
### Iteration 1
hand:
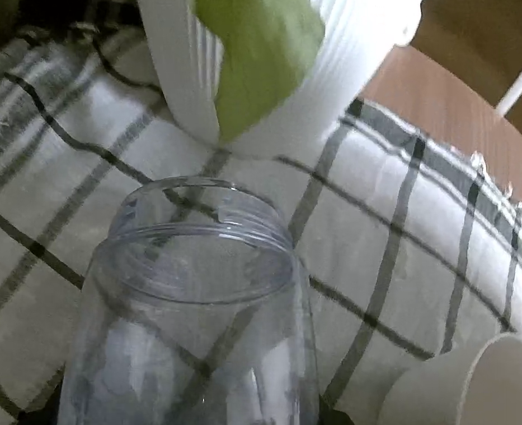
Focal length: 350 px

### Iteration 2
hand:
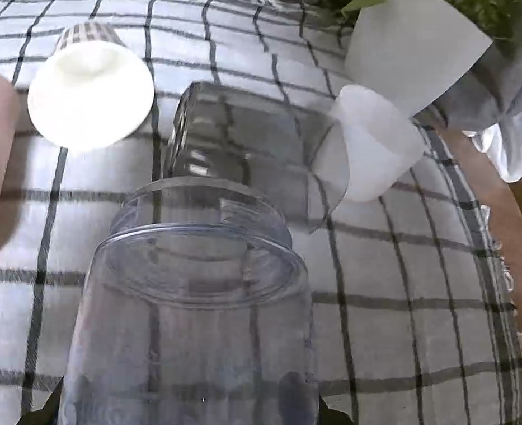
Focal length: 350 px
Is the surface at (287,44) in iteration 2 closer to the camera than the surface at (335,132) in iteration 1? no
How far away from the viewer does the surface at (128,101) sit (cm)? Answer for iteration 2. 19.2 cm
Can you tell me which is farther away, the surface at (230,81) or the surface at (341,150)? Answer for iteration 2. the surface at (230,81)
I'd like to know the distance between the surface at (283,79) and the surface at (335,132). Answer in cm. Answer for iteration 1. 15.6 cm
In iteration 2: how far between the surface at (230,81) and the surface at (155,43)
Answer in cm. 8.4 cm
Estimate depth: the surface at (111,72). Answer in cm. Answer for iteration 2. 17.5 cm
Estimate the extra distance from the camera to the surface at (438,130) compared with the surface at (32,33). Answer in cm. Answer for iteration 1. 10.9 cm
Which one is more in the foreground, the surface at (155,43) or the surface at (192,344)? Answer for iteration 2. the surface at (192,344)
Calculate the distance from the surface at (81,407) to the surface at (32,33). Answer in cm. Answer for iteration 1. 22.5 cm
